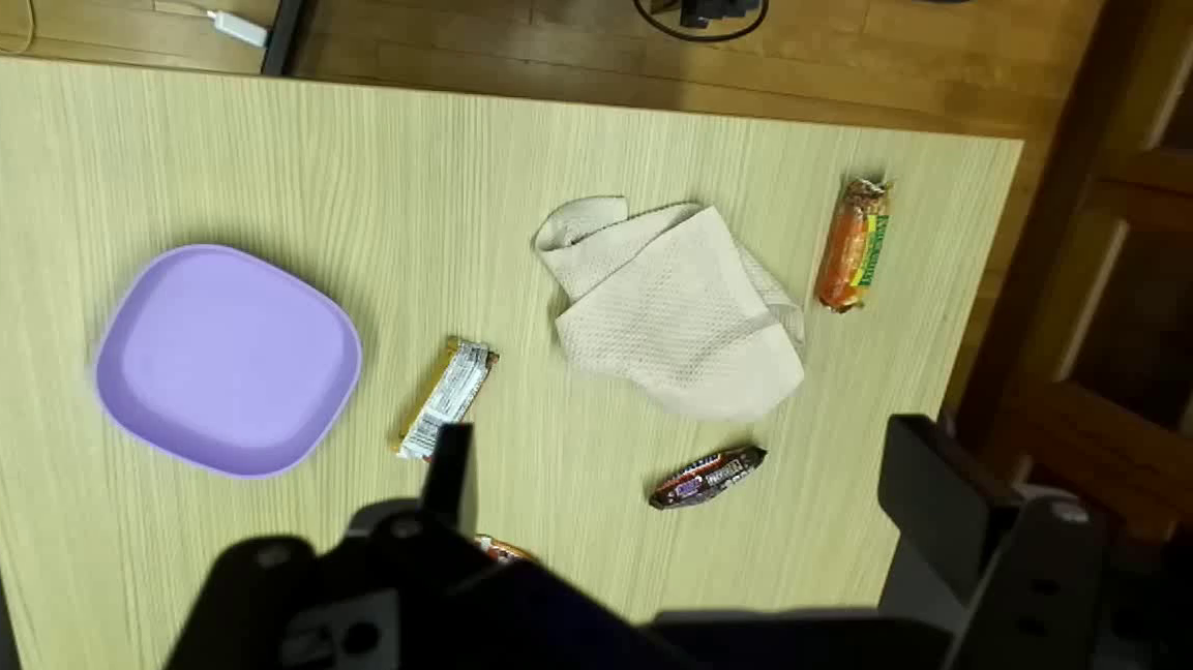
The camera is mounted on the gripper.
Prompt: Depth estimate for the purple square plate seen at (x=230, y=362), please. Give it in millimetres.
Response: Estimated at 629 millimetres.

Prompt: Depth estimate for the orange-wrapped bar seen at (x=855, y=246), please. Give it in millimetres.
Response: Estimated at 678 millimetres.

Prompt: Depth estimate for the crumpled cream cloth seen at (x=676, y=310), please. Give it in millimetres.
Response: Estimated at 675 millimetres.

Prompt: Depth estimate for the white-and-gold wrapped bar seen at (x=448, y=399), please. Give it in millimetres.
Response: Estimated at 656 millimetres.

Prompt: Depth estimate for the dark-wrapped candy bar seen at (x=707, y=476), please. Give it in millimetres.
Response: Estimated at 759 millimetres.

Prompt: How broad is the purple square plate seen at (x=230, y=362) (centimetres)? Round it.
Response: Looks like 19 centimetres.

